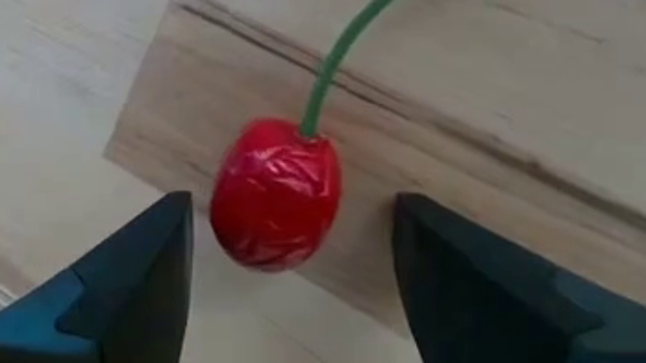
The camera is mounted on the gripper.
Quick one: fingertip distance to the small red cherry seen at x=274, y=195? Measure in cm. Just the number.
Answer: 1.4
